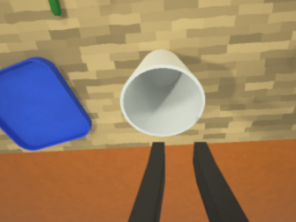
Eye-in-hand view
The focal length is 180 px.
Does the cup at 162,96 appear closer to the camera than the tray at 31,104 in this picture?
Yes.

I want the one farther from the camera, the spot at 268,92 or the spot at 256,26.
The spot at 268,92.

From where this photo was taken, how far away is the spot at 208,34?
236 mm.

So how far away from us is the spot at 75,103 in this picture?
304 mm.

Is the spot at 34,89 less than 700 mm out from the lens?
Yes.

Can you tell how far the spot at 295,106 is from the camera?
297 mm.

